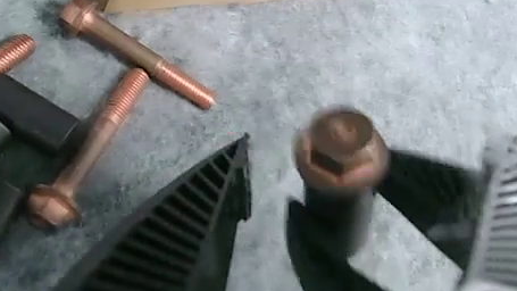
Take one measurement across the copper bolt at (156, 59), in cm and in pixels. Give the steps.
True span: about 7.1 cm
Opposite edges: (65, 7), (213, 92)
Span in the image = sqrt((213 - 65)^2 + (92 - 7)^2) = 171 px
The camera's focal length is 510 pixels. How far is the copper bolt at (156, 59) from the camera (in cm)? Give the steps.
Depth = focal length * true span / span in the image = 510 * 7.1 / 171 = 21.2 cm
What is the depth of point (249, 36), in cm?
26.7
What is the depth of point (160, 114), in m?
0.222
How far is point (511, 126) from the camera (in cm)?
33.0
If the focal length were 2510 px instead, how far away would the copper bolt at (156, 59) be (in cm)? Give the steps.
Depth = focal length * true span / span in the image = 2510 * 7.1 / 171 = 104.2 cm
